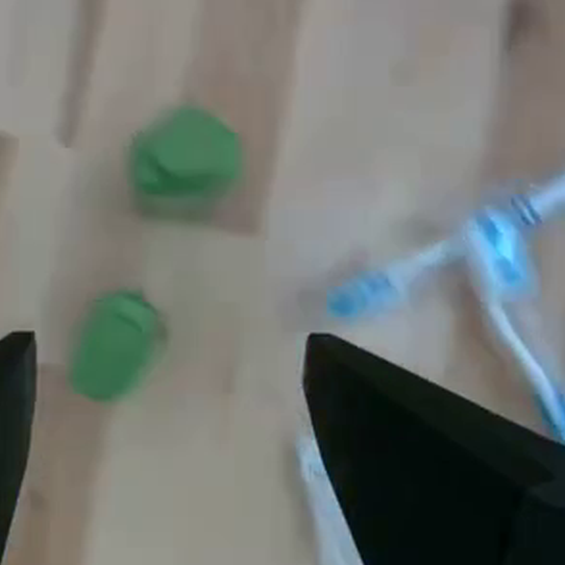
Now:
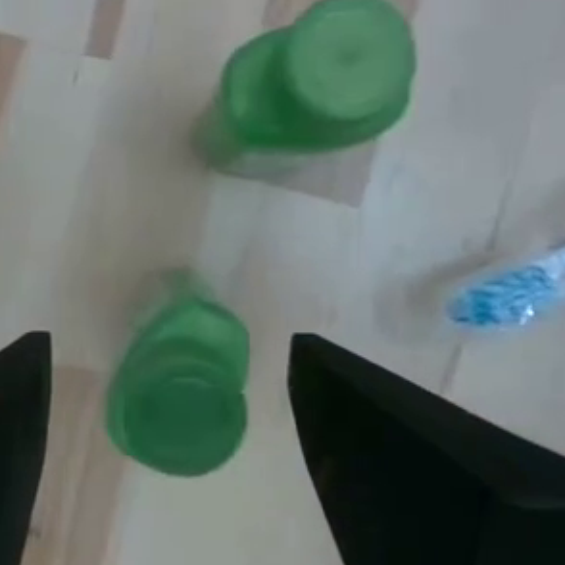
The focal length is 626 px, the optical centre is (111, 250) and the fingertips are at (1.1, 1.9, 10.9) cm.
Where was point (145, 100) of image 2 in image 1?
[98, 170]
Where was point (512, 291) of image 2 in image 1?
[372, 289]
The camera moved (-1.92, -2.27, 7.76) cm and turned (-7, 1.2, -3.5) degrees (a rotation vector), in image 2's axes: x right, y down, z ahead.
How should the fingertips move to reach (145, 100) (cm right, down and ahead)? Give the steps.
In image 1: (98, 170)
Lens distortion: small
Without the rotation = (98, 170) rotated by (7, -1.2, 3.5) degrees = (92, 90)
Parallax in x = 92 − 145 = -53 px
Pixels from centre = 92 − 111 = -19 px
Depth = (focal length × move right − pixels from centre × move ahead) ÷ parallax = (626 × (-1.92) − (-19) × 7.76) ÷ (-53) = (-1201.92 − (-147.44)) ÷ (-53) = -1054.48 ÷ (-53) = 19.9 cm
Right of the camera = (x − centre x) × depth ÷ focal length = (145 − 111) × 19.9 ÷ 626 = 1.1 cm
Down from the camera = (y − centre y) × depth ÷ focal length = (100 − 250) × 19.9 ÷ 626 = -4.8 cm
From the fingertips = (right, down, depth) − fingertips = (1.1, -4.8, 19.9) − (1.1, 1.9, 10.9) = (0.0, -6.7, 9.0) cm
Between the fingers? no
